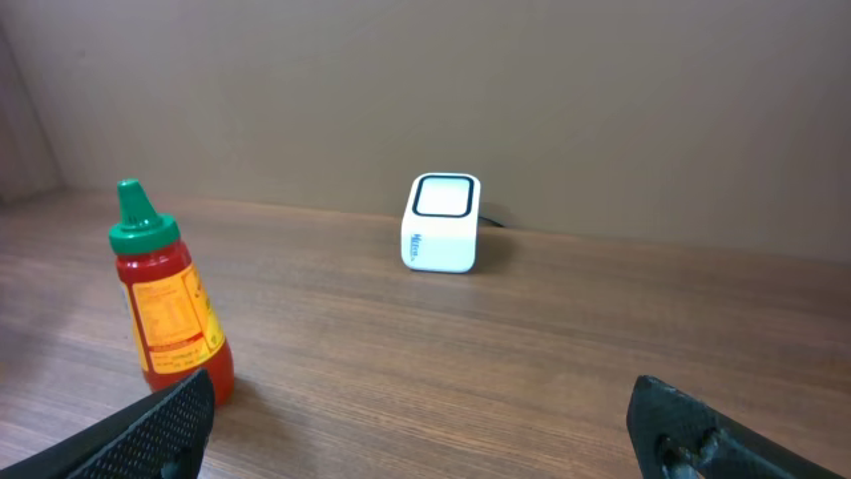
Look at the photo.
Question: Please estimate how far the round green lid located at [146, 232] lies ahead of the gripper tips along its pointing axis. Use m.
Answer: 0.180 m

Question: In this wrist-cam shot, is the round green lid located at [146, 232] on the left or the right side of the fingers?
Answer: left

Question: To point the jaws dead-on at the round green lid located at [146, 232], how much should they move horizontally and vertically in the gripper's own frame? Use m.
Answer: left: 0.178 m; down: 0.040 m

